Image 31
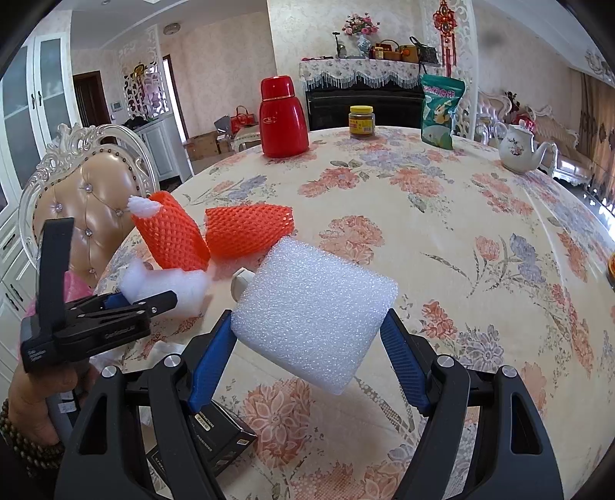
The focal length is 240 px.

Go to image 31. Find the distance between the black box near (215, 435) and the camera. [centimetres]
12.0
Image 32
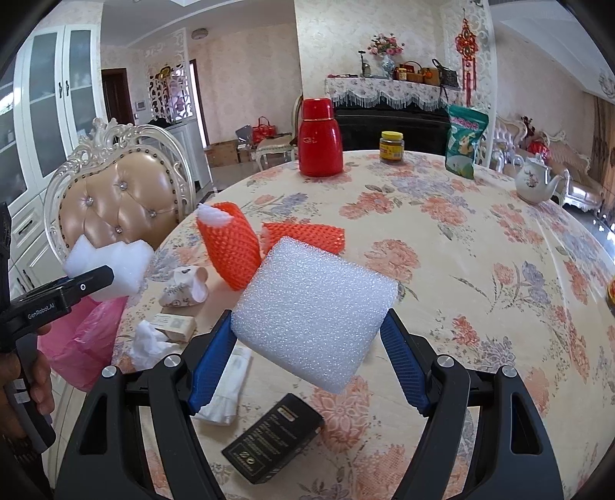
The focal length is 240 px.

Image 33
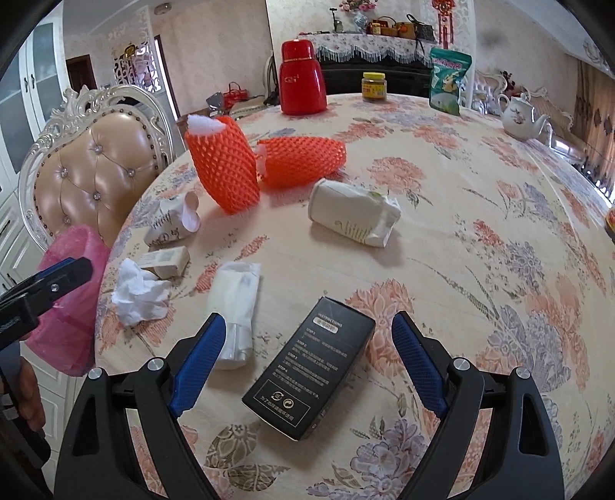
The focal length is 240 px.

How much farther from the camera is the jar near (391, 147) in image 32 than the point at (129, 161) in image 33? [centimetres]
26.1
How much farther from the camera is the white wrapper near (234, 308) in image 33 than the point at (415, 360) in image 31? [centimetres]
9.4
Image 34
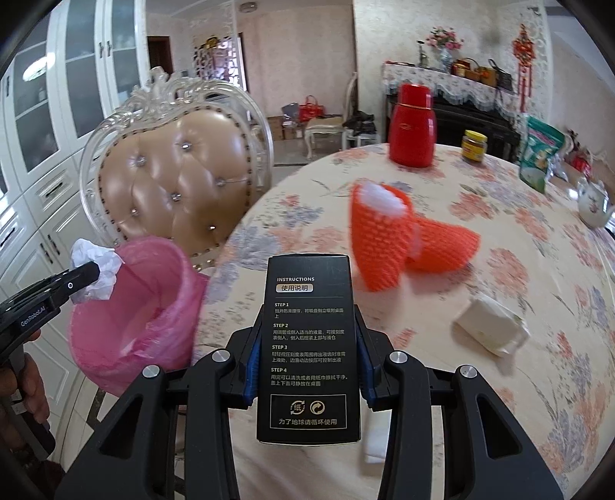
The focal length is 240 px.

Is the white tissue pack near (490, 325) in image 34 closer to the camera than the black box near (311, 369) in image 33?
no
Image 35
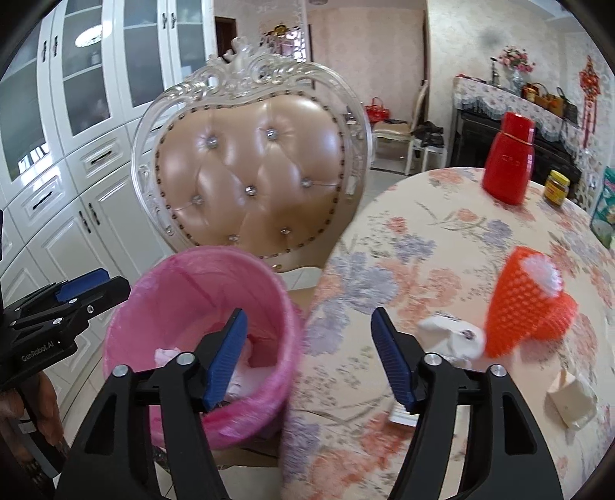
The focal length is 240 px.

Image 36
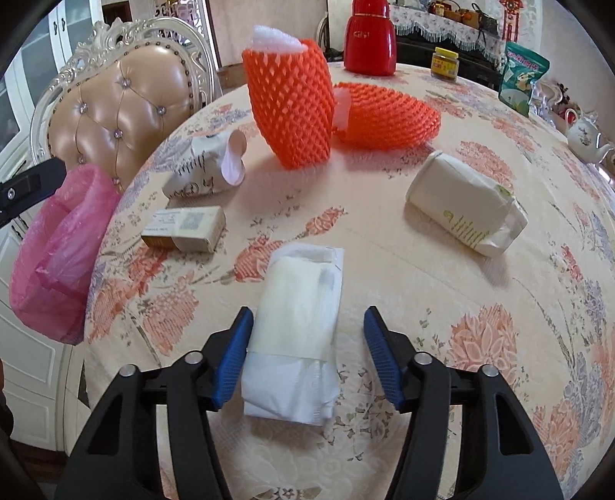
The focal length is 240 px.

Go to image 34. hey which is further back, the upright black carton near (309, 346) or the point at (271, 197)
point at (271, 197)
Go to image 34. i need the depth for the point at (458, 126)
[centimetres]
175.0
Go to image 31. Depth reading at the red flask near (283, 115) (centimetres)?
55.3
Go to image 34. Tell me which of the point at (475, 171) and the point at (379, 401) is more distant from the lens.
point at (475, 171)
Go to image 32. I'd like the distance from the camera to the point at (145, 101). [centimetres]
226.6
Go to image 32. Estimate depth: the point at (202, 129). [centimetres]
349.7
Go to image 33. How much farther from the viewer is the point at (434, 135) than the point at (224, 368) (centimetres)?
29.1
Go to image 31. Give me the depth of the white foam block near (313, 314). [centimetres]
10.6
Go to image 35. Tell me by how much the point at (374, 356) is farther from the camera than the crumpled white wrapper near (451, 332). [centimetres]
4.4
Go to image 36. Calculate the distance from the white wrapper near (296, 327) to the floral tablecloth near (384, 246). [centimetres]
8.8
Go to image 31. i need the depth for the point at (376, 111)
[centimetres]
199.1
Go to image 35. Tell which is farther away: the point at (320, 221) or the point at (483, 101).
point at (483, 101)
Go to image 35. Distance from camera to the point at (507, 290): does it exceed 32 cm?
no
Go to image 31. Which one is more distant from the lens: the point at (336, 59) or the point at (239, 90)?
point at (239, 90)
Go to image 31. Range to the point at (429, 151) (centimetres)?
59.7
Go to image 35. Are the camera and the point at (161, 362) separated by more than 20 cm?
yes
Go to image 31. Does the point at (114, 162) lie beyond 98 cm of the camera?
no
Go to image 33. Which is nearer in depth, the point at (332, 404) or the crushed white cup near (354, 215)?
point at (332, 404)
